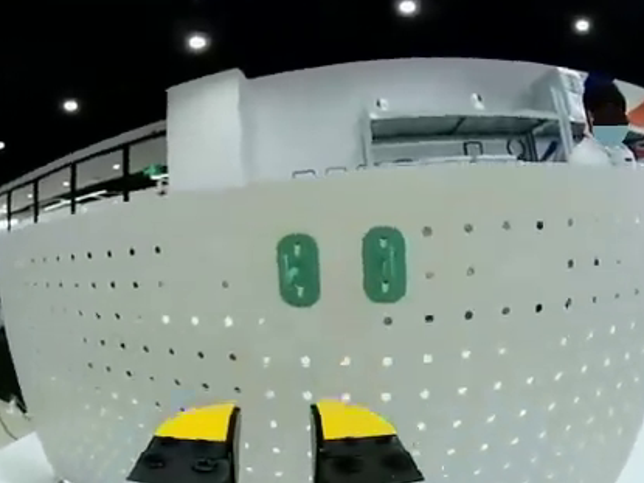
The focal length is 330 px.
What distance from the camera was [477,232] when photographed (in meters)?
0.181

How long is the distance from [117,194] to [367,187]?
4070 millimetres

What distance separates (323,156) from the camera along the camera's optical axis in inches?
102.54

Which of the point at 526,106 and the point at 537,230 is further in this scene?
the point at 526,106

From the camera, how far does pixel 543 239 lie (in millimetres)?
173

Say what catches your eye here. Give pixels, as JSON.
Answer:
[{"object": "person", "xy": [598, 125]}]

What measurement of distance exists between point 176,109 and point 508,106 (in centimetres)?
292.5

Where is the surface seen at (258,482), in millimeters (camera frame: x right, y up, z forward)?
(-44, -195, 210)

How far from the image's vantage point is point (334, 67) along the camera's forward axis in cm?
259.2

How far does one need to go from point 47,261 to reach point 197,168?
2.456 metres

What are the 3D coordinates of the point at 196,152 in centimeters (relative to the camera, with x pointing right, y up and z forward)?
(-101.9, 74.3, 249.8)

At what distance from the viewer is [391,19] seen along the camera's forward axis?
2.359m

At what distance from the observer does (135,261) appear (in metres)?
0.216

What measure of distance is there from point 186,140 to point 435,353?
277.2cm

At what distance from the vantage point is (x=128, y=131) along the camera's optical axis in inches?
131.99

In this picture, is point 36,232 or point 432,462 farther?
point 36,232

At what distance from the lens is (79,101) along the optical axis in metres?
2.679
